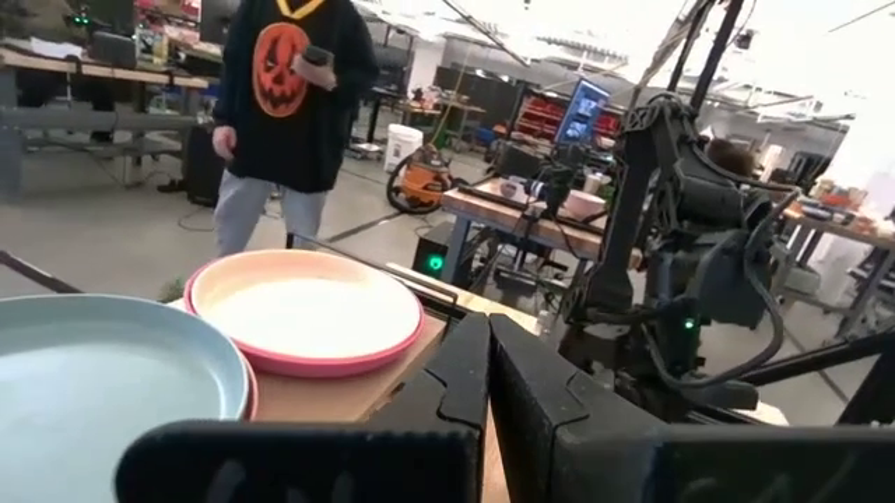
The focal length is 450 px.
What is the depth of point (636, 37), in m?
4.531
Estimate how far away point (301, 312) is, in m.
0.395
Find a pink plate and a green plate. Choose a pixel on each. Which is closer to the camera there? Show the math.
Pink plate: pixel (309, 308), depth ≈ 40.6 cm
Green plate: pixel (98, 377), depth ≈ 24.8 cm
Depths: 24.8 < 40.6
Closer to the camera: green plate
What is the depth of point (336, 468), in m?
0.035
